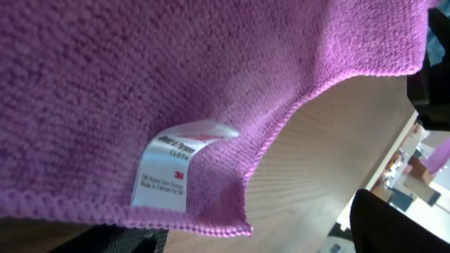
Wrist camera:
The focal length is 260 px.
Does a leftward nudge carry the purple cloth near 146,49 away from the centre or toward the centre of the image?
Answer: away from the centre
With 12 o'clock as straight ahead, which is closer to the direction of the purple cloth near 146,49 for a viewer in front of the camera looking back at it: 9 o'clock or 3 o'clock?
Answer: 3 o'clock
